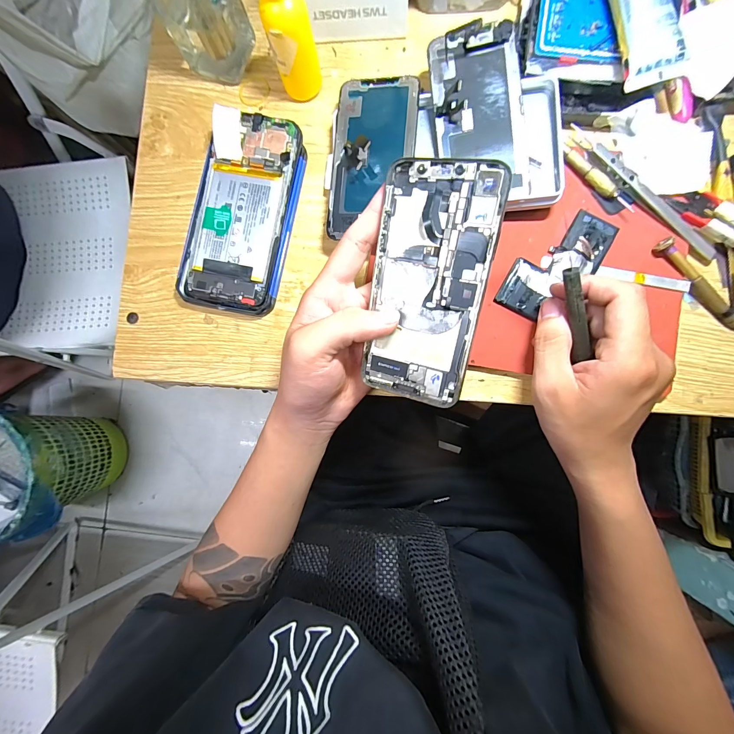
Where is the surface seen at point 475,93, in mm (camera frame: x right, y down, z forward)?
(86, -218, 266)

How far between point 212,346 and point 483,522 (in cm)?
32.4

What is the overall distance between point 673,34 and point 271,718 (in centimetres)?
51.8

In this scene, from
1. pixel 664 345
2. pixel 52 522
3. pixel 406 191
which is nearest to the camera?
pixel 406 191

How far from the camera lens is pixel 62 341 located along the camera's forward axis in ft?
2.199

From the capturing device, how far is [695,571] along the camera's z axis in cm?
60.9

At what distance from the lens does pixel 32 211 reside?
669mm

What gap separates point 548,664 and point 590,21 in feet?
1.657

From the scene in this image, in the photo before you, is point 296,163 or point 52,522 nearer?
point 296,163

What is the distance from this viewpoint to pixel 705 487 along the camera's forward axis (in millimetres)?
576

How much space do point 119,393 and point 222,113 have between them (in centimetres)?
110.8

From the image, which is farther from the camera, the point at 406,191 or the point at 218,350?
the point at 218,350

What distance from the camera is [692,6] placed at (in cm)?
27.6

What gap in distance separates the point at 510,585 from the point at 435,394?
24.4cm

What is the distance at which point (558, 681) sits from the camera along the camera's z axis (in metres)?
0.247

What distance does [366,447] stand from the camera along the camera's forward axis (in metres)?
0.377

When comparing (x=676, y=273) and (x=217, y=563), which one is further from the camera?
(x=217, y=563)

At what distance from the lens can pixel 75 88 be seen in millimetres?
465

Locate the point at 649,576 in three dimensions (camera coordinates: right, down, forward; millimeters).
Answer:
(204, 151, 241)

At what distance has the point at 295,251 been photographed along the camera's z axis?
0.983 ft

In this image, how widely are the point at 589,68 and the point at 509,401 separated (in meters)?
0.277

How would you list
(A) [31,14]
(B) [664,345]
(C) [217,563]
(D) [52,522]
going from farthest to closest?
(D) [52,522], (A) [31,14], (C) [217,563], (B) [664,345]

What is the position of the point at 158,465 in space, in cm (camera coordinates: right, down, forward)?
(-66.6, 31.3, 106.5)
